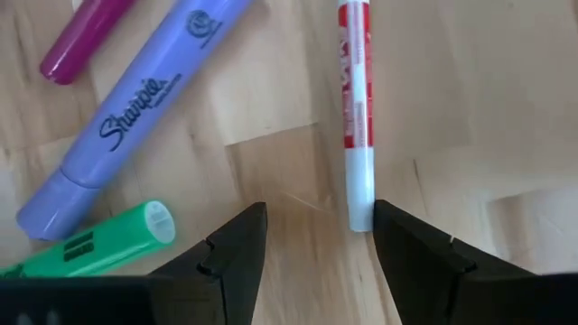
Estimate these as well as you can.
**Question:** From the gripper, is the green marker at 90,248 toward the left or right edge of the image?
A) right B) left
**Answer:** B

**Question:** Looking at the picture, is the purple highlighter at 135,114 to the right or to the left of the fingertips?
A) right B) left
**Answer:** B

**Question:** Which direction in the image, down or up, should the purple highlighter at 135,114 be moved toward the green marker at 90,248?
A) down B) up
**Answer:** A

